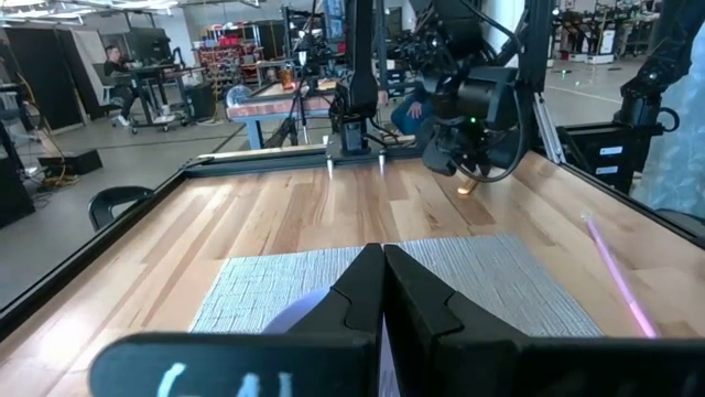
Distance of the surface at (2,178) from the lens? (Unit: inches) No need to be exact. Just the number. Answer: 99
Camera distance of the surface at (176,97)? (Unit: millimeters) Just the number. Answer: 4045
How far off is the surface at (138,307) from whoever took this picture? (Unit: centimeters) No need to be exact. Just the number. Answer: 36
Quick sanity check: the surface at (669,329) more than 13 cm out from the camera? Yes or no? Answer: Yes
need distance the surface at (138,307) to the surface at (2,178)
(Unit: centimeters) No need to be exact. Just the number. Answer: 317
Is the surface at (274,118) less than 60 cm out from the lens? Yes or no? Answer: No
